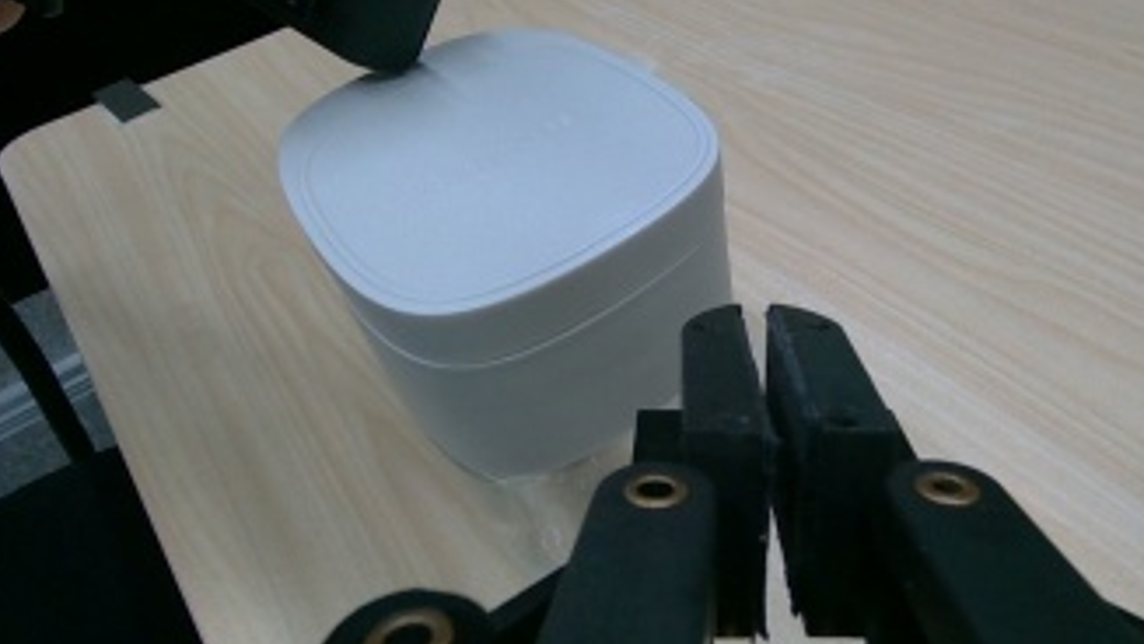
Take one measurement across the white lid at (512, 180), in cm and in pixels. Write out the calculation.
Actual size ≈ 7.1 cm
Opposite edges: (333, 270), (680, 97)
Size in the image = √((680 − 333)² + (270 − 97)²) = 388 px
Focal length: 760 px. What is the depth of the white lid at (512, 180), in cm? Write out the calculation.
Distance from the camera = focal length × actual size ÷ size in the image = 760 × 7.1 ÷ 388 = 13.9 cm
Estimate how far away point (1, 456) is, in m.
1.035
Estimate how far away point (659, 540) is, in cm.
6.2
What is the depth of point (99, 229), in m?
0.334
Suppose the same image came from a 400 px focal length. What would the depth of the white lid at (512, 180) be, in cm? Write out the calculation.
Distance from the camera = focal length × actual size ÷ size in the image = 400 × 7.1 ÷ 388 = 7.3 cm
